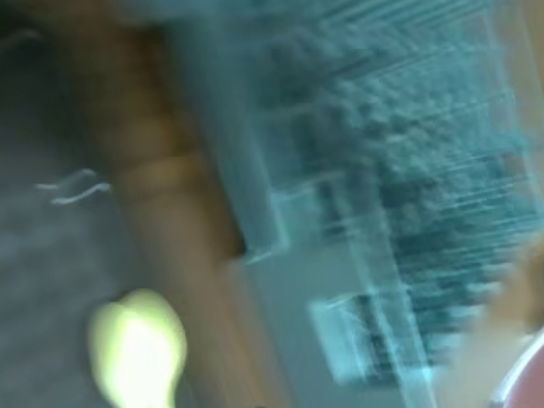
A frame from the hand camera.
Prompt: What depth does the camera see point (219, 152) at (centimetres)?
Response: 36.2 centimetres

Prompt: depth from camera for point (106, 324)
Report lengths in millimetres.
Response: 283 millimetres

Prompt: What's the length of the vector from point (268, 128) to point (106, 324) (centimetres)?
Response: 13.7 centimetres

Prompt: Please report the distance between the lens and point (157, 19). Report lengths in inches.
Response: 13.9 inches

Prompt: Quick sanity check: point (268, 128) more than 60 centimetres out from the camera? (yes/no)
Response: No

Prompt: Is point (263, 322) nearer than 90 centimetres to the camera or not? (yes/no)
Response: Yes

